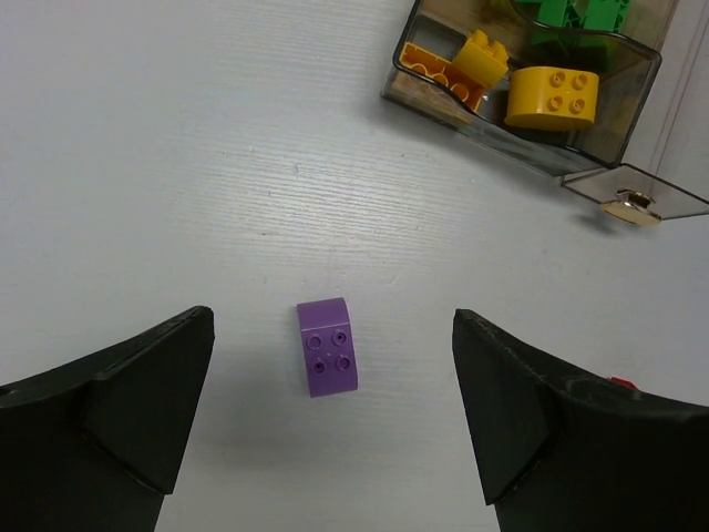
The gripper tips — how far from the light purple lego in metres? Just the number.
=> 0.130
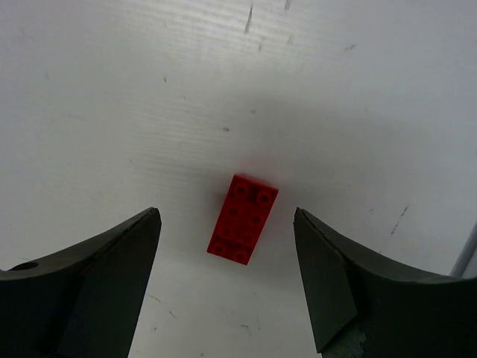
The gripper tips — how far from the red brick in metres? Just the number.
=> 0.049
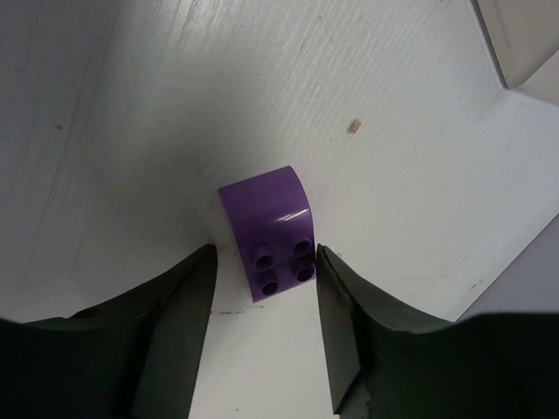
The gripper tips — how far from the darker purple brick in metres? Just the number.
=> 0.026
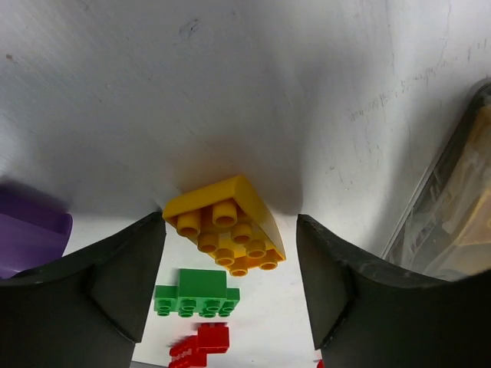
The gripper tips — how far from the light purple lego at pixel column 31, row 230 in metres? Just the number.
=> 0.083
